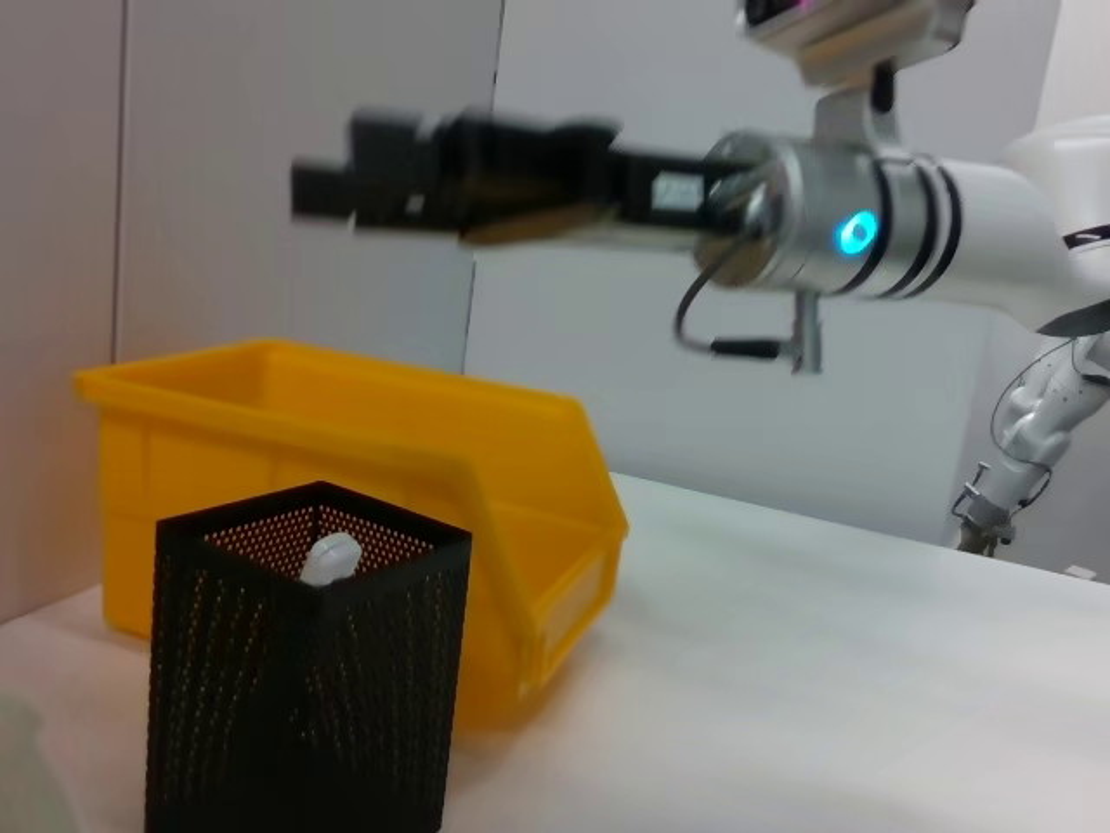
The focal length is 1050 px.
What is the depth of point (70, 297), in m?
0.479
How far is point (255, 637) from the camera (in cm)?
30.5
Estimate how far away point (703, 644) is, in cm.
55.2
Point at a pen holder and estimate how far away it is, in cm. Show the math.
Position in the image: (314, 696)
Edge pixels: (152, 654), (458, 665)
Apparent size = √((458 − 152)² + (665 − 654)²) = 306 px
Real size ≈ 9.6 cm
Depth = focal length × real size / apparent size = 1050 × 9.6 / 306 = 32.9 cm
